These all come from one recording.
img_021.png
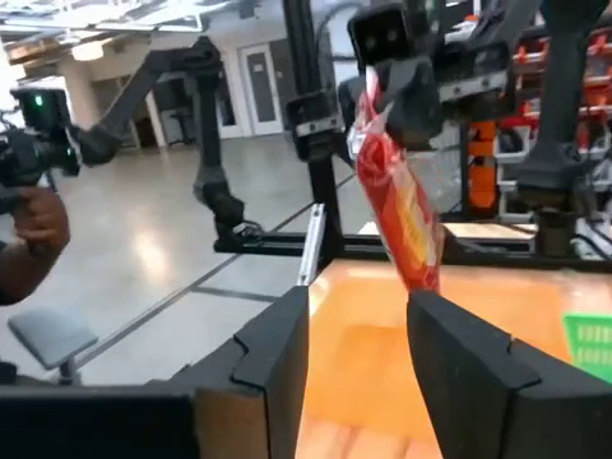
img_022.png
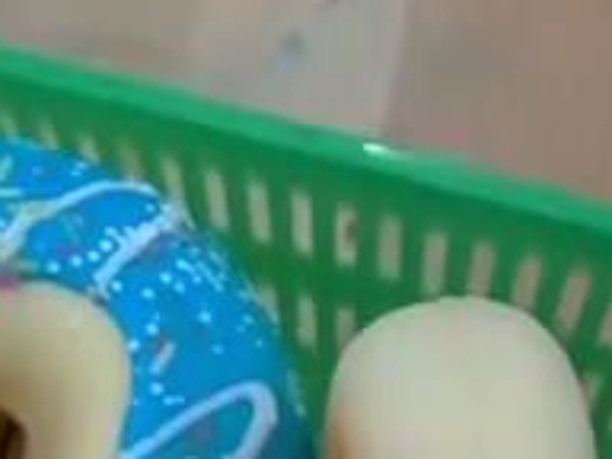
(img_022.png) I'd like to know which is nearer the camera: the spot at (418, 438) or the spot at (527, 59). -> The spot at (418, 438) is closest.
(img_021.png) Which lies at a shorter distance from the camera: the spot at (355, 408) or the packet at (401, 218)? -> It looks like the packet at (401, 218) is nearer.
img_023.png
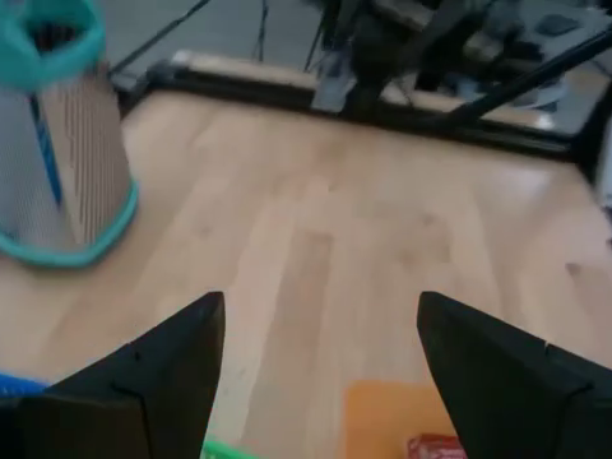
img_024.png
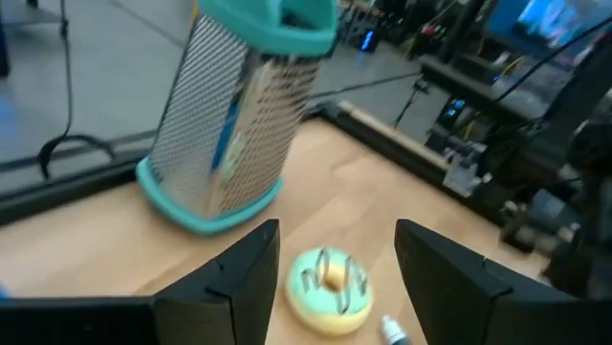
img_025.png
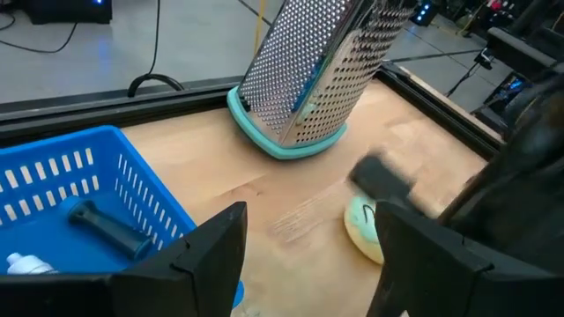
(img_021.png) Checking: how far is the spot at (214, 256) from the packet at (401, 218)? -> Looks like 3.01 m.
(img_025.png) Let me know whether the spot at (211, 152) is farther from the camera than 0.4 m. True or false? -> false
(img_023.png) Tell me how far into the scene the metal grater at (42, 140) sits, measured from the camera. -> Maybe 0.31 m.
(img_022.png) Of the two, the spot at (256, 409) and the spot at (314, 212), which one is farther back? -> I'd go with the spot at (314, 212).
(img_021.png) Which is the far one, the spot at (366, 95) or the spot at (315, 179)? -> Farther: the spot at (315, 179)
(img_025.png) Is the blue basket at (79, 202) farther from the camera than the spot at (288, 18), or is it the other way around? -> My answer is the spot at (288, 18).
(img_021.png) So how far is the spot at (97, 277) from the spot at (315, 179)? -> About 2.94 m apart.
